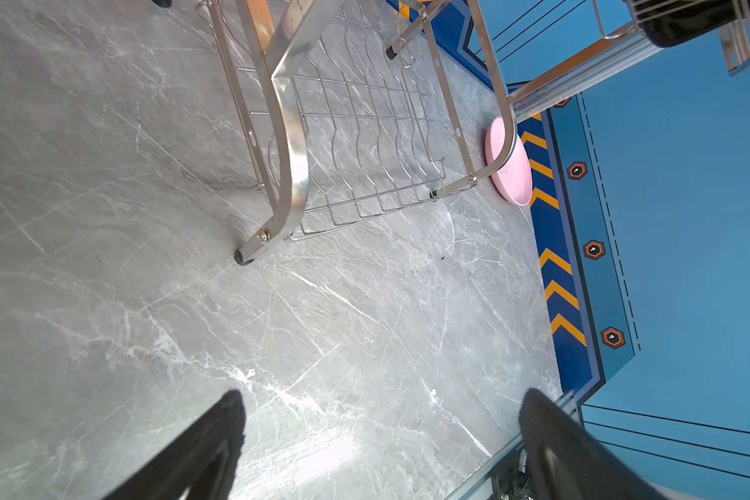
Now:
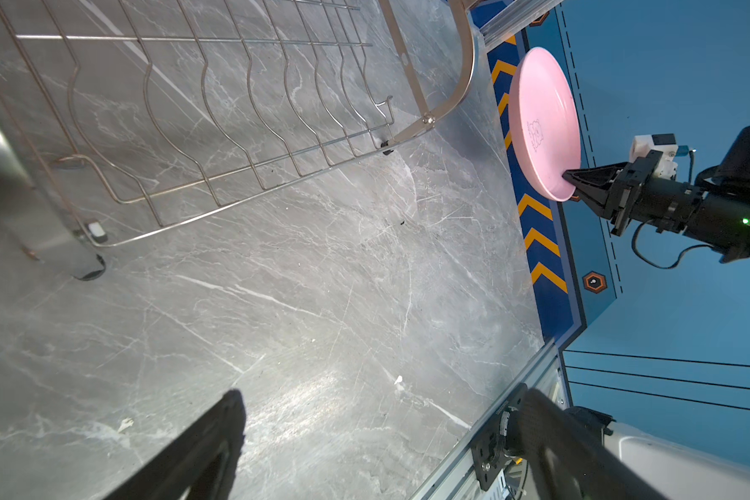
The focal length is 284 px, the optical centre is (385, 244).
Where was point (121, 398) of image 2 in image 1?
[251, 353]
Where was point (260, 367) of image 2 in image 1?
[334, 353]
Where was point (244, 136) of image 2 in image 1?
[340, 178]
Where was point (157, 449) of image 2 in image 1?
[267, 398]
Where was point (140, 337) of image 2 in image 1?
[266, 312]
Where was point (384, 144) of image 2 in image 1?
[433, 193]
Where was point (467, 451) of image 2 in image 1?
[488, 478]
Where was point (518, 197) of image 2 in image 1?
[540, 250]
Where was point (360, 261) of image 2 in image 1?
[409, 284]
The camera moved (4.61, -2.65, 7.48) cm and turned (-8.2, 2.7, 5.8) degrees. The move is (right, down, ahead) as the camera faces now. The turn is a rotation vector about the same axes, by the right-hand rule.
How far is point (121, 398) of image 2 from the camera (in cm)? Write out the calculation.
In image 1: (251, 353)
Lens distortion: small, but non-square pixels can throw off triangulation
Depth ~ 18.2 cm
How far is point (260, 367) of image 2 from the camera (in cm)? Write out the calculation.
In image 1: (334, 353)
Lens distortion: small, but non-square pixels can throw off triangulation
Depth ~ 24.0 cm
